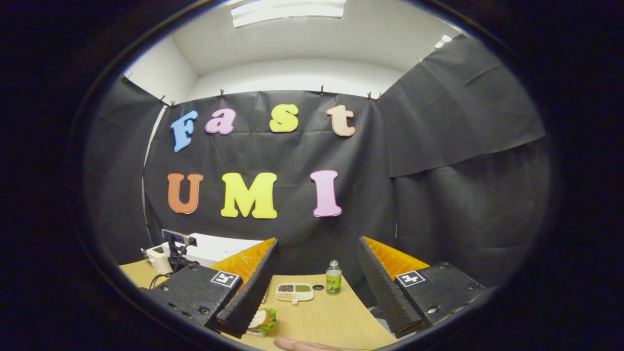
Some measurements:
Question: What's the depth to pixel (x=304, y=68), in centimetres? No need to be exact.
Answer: around 121 centimetres

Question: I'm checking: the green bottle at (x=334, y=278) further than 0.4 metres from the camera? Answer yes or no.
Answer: yes

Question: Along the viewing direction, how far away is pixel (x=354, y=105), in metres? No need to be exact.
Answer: around 1.06 metres

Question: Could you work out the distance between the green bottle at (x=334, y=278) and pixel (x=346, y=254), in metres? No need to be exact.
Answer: around 0.40 metres

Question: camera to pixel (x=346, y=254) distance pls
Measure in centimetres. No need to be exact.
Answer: around 84 centimetres

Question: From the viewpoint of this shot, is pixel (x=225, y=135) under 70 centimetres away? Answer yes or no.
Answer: no

